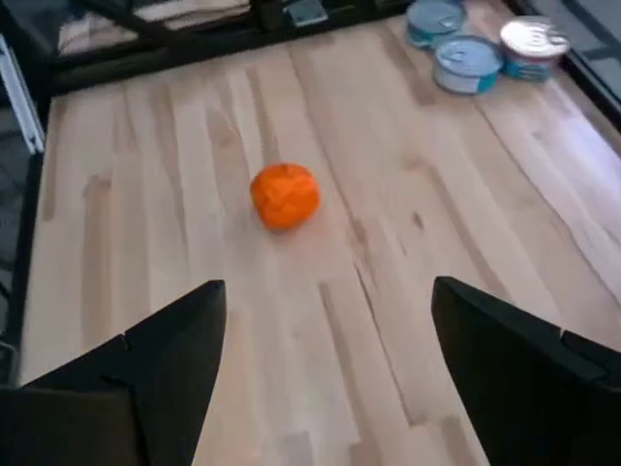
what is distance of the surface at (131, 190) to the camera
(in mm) 529 mm
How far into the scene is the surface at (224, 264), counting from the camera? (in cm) 46.6 cm
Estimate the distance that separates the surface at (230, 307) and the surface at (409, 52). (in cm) 45.2 cm
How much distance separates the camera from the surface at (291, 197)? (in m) 0.439 m
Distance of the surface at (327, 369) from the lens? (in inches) 15.8 in
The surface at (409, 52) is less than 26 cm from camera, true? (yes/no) no
